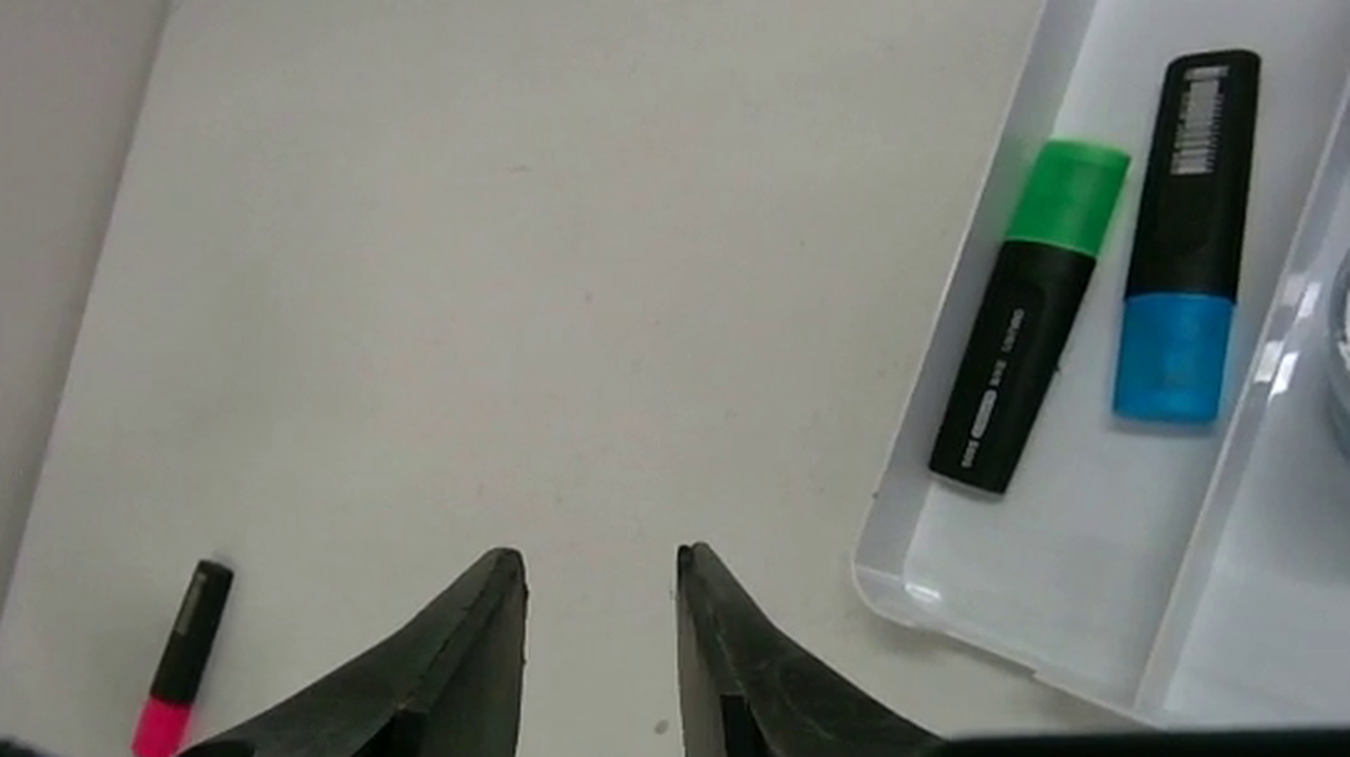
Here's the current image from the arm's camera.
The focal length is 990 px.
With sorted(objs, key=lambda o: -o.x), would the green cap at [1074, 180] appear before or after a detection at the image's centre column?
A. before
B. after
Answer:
A
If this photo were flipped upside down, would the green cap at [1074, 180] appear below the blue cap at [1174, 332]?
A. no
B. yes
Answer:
B
